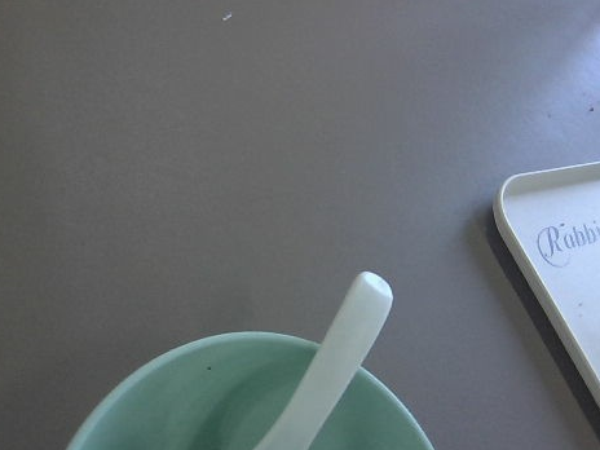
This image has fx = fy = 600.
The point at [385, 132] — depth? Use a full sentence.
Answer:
The photo places the point at [385, 132] at a depth of 37.9cm.
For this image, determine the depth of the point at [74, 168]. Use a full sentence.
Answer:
The camera is separated from the point at [74, 168] by 28.1cm.
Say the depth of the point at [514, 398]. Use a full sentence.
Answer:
The point at [514, 398] sits 30.8cm from the camera.
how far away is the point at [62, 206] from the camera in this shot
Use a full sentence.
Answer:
The z-distance from the camera to the point at [62, 206] is 26.9cm.
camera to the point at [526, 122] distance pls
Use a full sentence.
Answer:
From the lens, the point at [526, 122] is about 44.5cm away.
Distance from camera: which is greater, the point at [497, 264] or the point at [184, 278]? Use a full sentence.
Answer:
Seen from the camera, of the point at [497, 264] and the point at [184, 278] the further one is the point at [497, 264].
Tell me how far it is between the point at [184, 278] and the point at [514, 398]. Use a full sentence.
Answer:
The real-world distance between the point at [184, 278] and the point at [514, 398] is approximately 17.9cm.
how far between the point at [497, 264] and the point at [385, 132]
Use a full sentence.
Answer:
From the point at [497, 264] to the point at [385, 132] it is 10.5cm.
